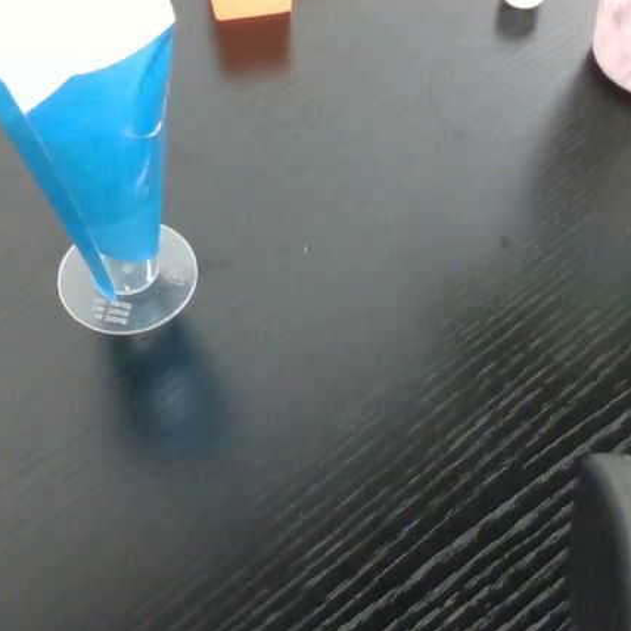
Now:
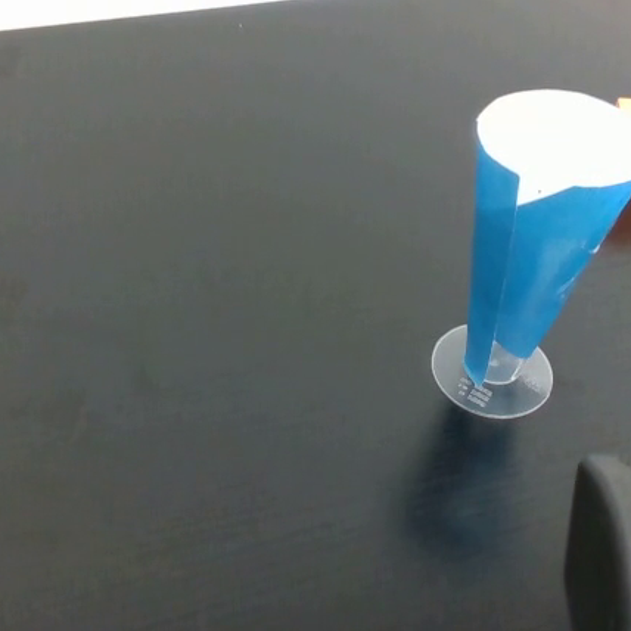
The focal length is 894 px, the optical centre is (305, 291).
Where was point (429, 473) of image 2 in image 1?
[78, 425]
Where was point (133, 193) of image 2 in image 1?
out of view
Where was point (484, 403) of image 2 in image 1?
[125, 319]
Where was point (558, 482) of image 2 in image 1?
[221, 382]
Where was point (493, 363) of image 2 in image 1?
[120, 273]
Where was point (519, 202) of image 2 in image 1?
[24, 110]
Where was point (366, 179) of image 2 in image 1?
out of view
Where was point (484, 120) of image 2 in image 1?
out of view
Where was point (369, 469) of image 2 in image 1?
[7, 446]
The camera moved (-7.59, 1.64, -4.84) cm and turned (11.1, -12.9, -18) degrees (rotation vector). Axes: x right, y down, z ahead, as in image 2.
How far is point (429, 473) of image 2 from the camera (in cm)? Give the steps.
In image 1: (78, 425)
Lens distortion: small
With the camera's turn undone = (78, 425) rotated by (-11.1, 12.9, 18) degrees = (219, 552)
Shift in x = 219 - 429 = -210 px
Pixels from centre = 219 - 305 = -86 px
Depth = (focal length × move right - pixels from centre × move ahead) / shift = (894 × (-7.59) - (-86) × (-4.84)) / (-210) = (-6785.46 - 416.24) / (-210) = -7201.7 / (-210) = 34.3 cm
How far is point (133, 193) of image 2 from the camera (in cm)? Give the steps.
In image 1: out of view, so can't triangulate
Estimated depth ≈ 46.5 cm
